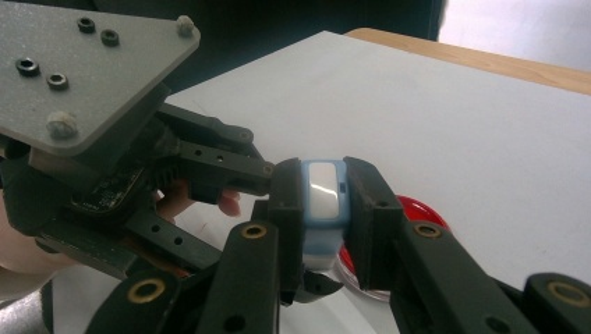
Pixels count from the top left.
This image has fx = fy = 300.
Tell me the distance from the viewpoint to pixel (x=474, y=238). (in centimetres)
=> It's about 20.9 centimetres away.
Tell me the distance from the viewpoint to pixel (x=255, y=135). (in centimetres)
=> It's about 35.1 centimetres away.
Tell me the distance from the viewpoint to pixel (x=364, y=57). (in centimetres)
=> It's about 46.0 centimetres away.
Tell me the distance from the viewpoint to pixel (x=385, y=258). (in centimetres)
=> It's about 9.0 centimetres away.
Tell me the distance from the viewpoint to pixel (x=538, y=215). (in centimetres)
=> It's about 21.4 centimetres away.
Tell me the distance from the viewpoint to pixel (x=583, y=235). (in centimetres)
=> It's about 19.7 centimetres away.
